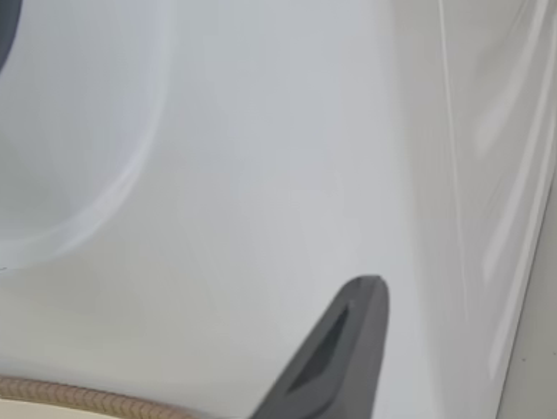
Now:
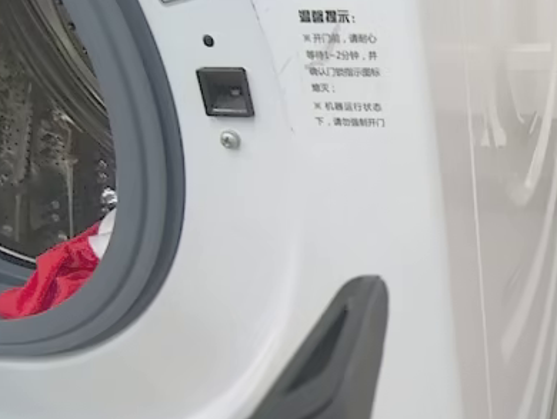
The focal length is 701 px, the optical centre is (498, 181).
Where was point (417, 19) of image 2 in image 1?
out of view
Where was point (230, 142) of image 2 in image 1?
out of view
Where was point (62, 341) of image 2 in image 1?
out of view
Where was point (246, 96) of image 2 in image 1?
out of view
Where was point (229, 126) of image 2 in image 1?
out of view
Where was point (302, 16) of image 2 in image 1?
out of view
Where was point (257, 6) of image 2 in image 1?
out of view
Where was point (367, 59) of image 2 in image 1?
out of view
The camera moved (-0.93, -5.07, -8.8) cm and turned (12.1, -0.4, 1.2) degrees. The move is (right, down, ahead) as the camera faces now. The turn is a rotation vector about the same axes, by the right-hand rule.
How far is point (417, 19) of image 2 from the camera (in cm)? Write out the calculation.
Same point in image 1: out of view, so can't triangulate
Depth by eye: about 24.5 cm
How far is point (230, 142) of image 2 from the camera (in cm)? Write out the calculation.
Same point in image 1: out of view, so can't triangulate
Depth by eye: about 30.2 cm
